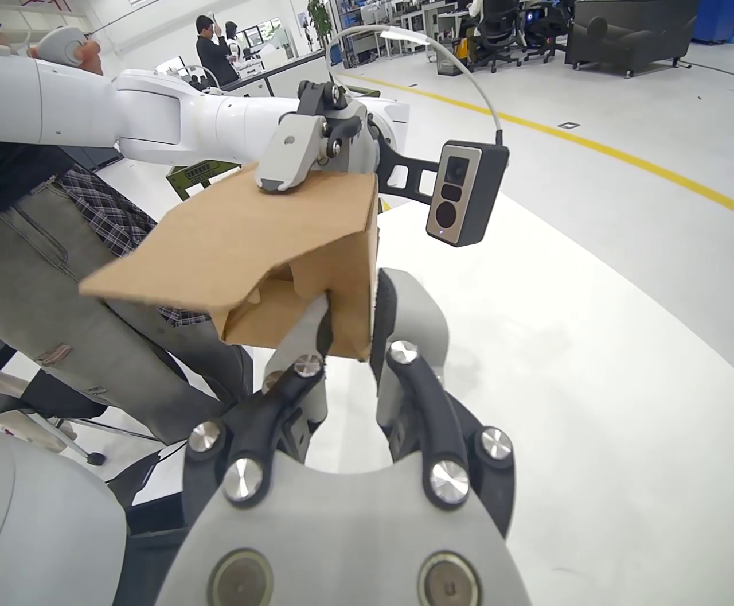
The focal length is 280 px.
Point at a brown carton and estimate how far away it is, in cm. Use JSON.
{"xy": [238, 253], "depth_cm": 9.4}
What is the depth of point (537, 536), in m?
0.24
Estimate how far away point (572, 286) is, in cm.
39.6
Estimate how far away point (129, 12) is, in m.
3.71
